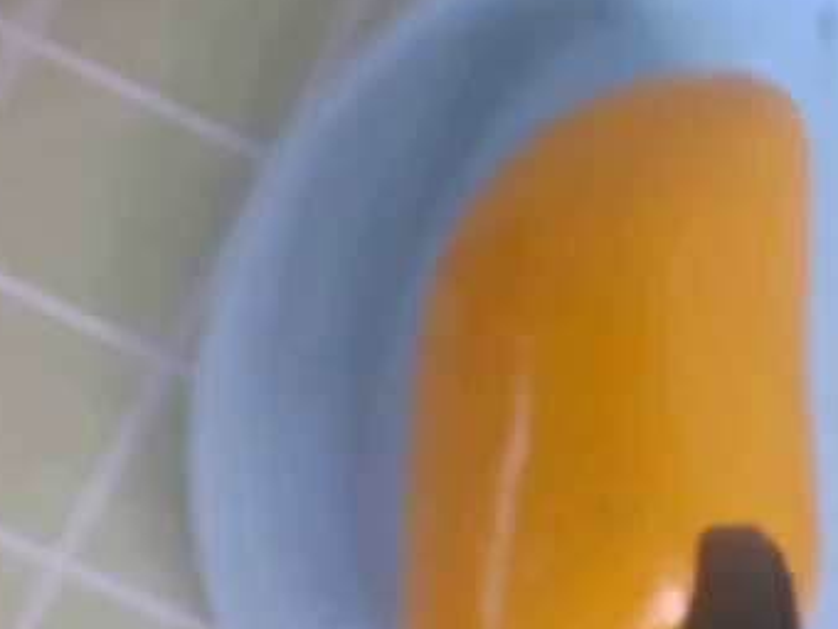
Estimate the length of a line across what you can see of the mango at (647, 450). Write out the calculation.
Real size ~ 6.2 cm
Opposite edges: (410, 450), (812, 450)
Size in the image = 812 - 410 = 402 px
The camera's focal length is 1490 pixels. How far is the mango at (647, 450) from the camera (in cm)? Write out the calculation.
Depth = focal length * real size / size in the image = 1490 * 6.2 / 402 = 23.0 cm
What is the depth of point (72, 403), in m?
0.273
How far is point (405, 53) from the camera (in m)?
0.262
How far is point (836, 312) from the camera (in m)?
0.279
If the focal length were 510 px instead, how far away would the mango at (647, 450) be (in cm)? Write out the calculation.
Depth = focal length * real size / size in the image = 510 * 6.2 / 402 = 7.9 cm
